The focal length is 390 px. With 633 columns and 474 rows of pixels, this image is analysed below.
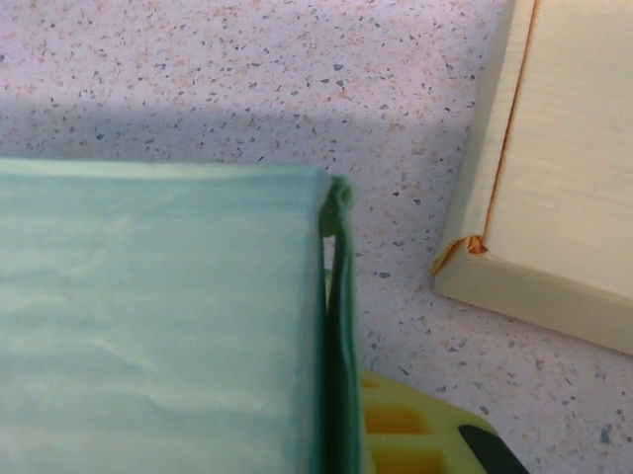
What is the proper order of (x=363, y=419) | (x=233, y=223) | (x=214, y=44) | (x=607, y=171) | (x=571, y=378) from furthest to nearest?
(x=214, y=44)
(x=233, y=223)
(x=571, y=378)
(x=607, y=171)
(x=363, y=419)

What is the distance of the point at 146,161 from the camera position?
164 millimetres

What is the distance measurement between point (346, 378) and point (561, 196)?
70 mm

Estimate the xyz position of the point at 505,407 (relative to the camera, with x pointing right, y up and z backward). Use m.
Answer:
(0.059, -0.052, -0.120)

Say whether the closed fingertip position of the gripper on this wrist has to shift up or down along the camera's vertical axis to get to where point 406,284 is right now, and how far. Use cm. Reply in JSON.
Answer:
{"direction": "up", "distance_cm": 1.9}

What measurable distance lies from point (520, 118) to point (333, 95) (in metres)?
0.083

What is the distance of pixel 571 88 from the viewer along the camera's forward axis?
0.107 metres

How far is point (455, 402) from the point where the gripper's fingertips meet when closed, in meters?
0.054

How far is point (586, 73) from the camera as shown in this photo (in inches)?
4.26

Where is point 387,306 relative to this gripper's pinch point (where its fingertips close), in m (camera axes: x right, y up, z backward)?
(0.023, 0.012, -0.041)

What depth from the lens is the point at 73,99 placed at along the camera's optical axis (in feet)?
0.591

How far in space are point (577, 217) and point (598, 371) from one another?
0.059 m

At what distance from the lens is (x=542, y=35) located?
115mm

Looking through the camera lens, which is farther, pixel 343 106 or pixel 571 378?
pixel 343 106

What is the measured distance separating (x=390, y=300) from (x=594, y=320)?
5.9cm

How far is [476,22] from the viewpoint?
17.2 cm

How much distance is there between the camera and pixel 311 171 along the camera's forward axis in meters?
0.155

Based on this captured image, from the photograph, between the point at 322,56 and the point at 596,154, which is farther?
the point at 322,56

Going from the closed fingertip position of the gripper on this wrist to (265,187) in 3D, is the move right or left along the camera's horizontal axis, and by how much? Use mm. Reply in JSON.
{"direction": "left", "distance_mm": 23}

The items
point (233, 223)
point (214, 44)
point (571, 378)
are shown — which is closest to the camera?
point (571, 378)

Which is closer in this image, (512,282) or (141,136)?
(512,282)

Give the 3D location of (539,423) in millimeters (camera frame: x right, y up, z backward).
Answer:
(68, -56, -118)

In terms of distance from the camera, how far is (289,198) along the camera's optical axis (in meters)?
0.159

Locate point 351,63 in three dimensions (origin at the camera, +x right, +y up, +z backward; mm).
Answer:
(15, 79, -171)

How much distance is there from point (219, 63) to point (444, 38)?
103 millimetres

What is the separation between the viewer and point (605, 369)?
0.396 feet

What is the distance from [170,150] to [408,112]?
0.334 feet
